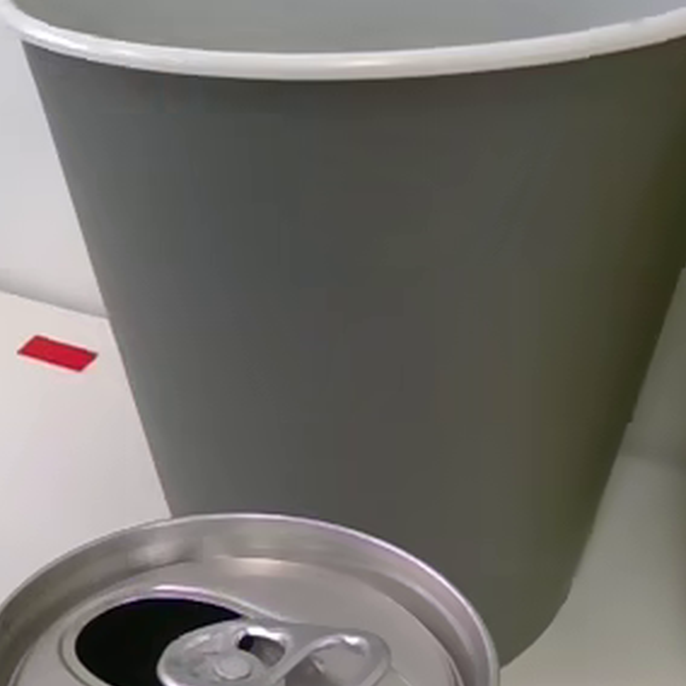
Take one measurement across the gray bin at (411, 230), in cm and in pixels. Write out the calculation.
Physical size ≈ 18.2 cm
Edge pixels: (13, 33), (672, 290)
Size in pixels = √((672 − 13)² + (290 − 33)²) = 707 px
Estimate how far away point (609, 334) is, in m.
0.243
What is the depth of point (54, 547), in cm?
40.6
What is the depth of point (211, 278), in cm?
22.5
